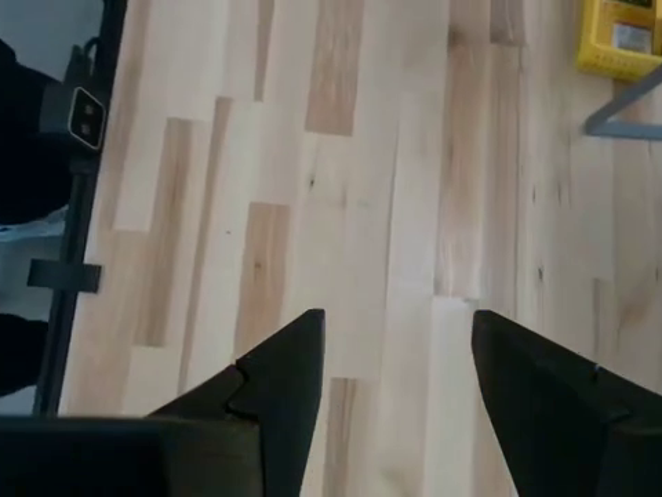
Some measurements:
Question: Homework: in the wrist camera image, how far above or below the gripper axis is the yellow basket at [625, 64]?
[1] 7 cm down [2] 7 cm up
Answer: 2

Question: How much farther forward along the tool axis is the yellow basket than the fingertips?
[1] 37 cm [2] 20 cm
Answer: 1

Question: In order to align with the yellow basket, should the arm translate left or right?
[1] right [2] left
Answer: 1

